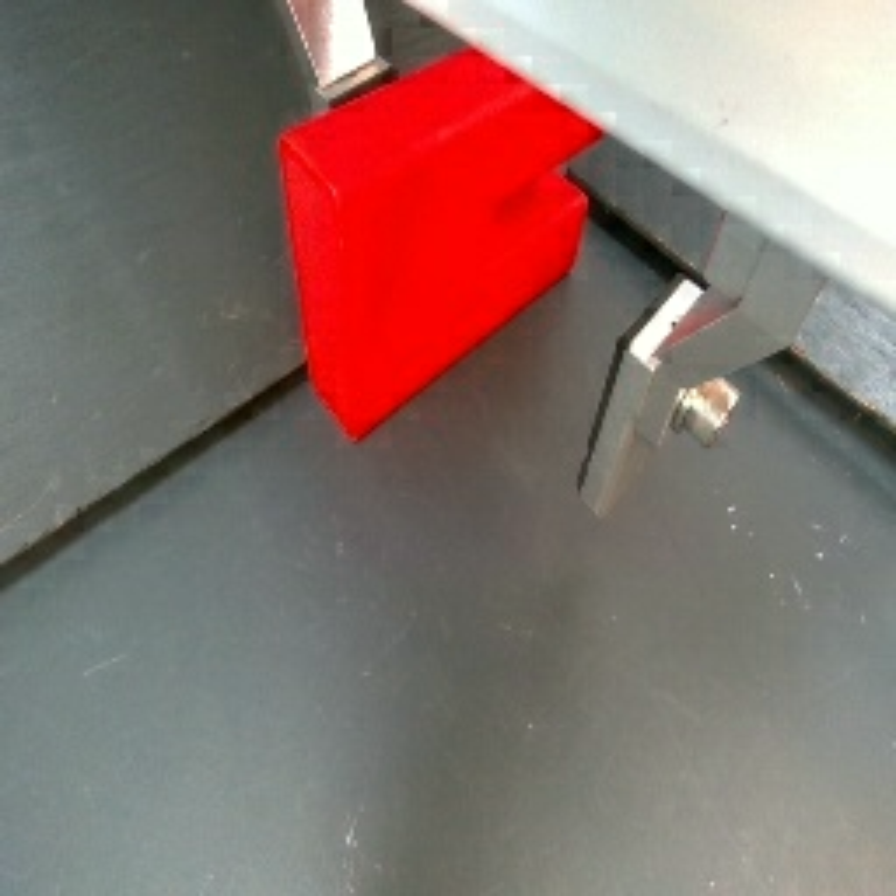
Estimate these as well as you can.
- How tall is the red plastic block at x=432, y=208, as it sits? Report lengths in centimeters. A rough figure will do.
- It stands 6 centimeters high.
